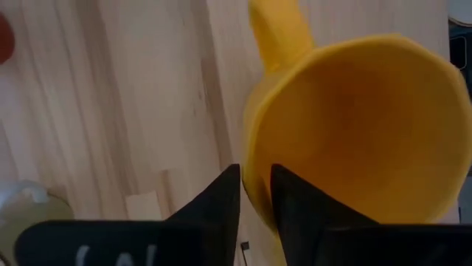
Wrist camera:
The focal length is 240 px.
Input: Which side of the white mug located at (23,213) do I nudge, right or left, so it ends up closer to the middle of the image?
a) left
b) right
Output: a
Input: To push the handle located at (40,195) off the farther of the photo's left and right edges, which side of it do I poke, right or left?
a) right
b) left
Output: b
